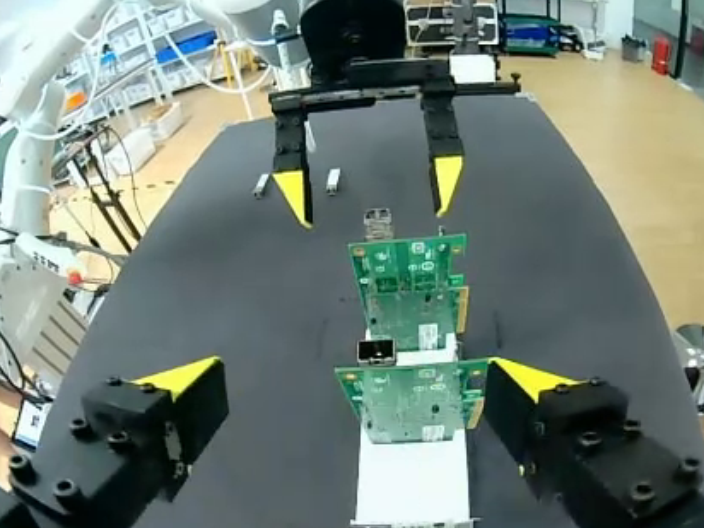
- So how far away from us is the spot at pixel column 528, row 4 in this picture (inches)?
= 107.2
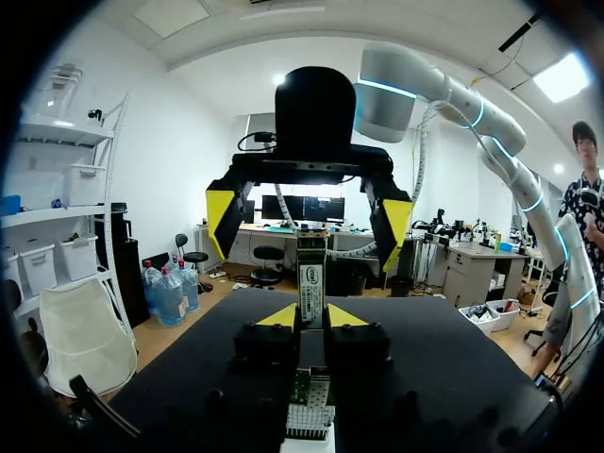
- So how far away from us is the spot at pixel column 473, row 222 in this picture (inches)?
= 96.7
